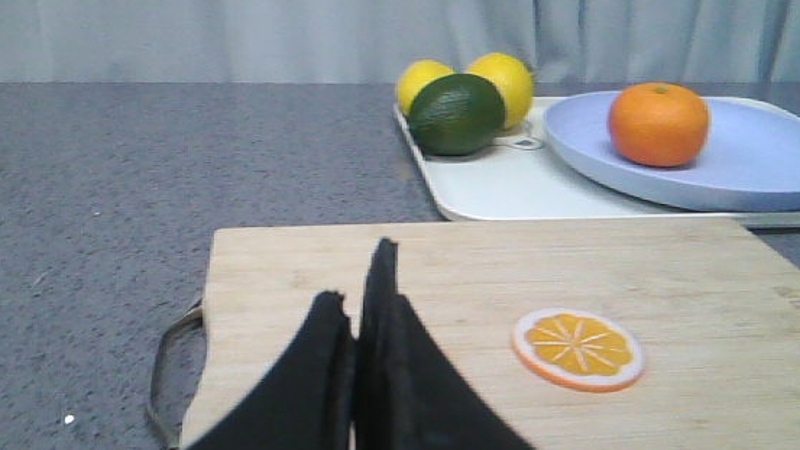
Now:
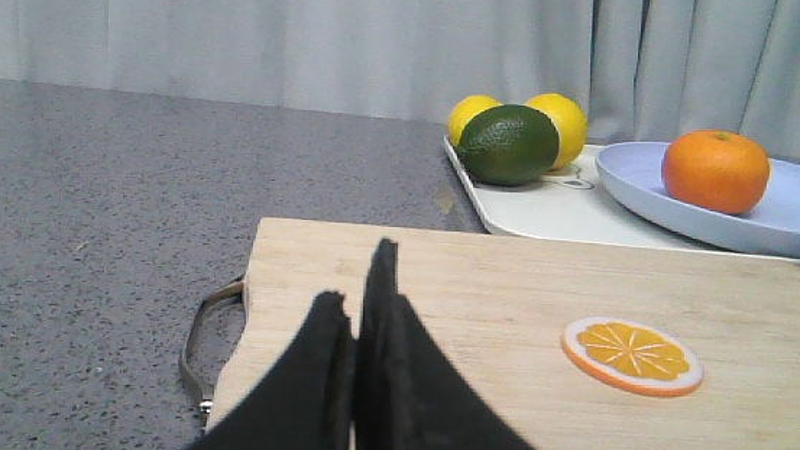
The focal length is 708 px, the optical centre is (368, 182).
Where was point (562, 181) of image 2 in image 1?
[513, 142]
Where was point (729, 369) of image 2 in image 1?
[669, 351]
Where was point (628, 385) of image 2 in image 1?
[574, 384]
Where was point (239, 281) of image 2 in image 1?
[198, 307]
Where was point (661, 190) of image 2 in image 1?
[609, 145]
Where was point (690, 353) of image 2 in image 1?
[633, 340]
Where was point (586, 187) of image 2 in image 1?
[537, 146]
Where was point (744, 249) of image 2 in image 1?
[687, 207]
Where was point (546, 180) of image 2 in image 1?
[497, 143]
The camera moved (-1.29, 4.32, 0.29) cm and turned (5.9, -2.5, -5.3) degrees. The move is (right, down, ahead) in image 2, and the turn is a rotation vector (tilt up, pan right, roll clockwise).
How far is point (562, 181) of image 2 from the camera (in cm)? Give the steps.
In image 1: (513, 142)
Lens distortion: small
With the camera's turn undone = (513, 142) rotated by (-5.9, 2.5, 5.3) degrees = (545, 230)
Parallax in y = 230 − 181 = 49 px
Pixels from centre = 230 − 182 = 48 px
Depth = (focal length × move down − pixels from centre × move ahead) / parallax = (708 × 4.32 − 48 × 0.29) / 49 = (3058.56 − 13.92) / 49 = 3044.64 / 49 = 62.1 cm
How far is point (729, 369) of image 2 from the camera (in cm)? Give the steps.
In image 1: (669, 351)
Lens distortion: small
With the camera's turn undone = (669, 351) rotated by (-5.9, 2.5, 5.3) degrees = (696, 465)
Parallax in y = 465 − 369 = 96 px
Pixels from centre = 465 − 182 = 283 px
Depth = (focal length × move down − pixels from centre × move ahead) / parallax = (708 × 4.32 − 283 × 0.29) / 96 = (3058.56 − 82.07) / 96 = 2976.49 / 96 = 31.0 cm
